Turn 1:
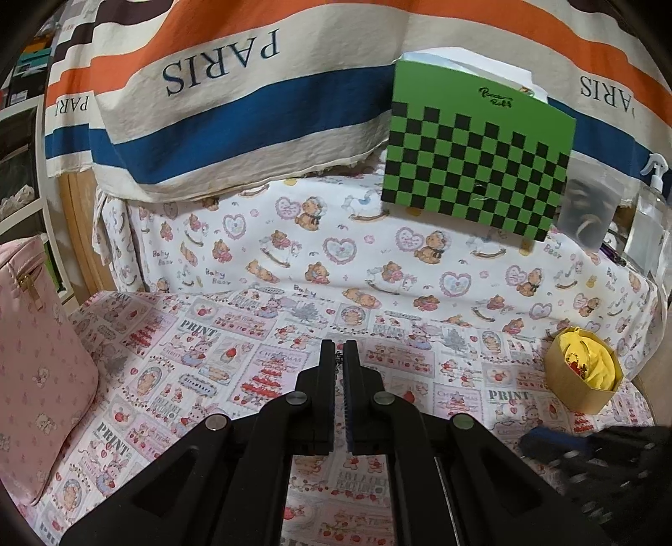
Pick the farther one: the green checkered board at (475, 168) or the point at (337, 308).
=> The point at (337, 308).
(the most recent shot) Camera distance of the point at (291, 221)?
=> 28.0 cm.
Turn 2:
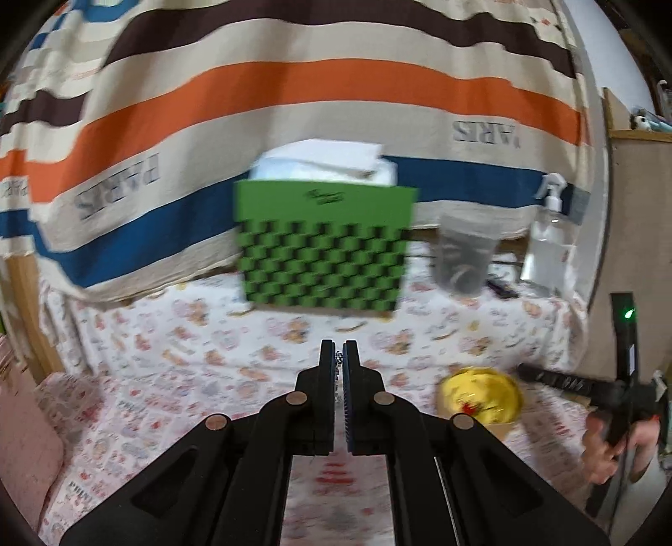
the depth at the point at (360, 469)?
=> 22.1 cm.
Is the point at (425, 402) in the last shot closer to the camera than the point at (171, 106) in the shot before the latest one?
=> No.
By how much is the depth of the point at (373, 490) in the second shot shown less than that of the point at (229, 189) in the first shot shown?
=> 7.1 cm.
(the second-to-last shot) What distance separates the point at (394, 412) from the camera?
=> 7.2 cm.
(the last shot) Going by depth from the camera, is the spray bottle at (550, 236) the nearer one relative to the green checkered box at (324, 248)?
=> No.
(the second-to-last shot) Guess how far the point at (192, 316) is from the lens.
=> 28.0 cm.
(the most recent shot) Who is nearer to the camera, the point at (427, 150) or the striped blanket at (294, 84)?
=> The striped blanket at (294, 84).
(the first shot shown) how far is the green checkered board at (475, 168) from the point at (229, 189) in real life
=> 25.6 cm.
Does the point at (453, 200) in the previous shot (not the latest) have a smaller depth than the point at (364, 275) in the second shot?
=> Yes.
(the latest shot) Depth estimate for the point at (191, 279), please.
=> 31.1 cm.
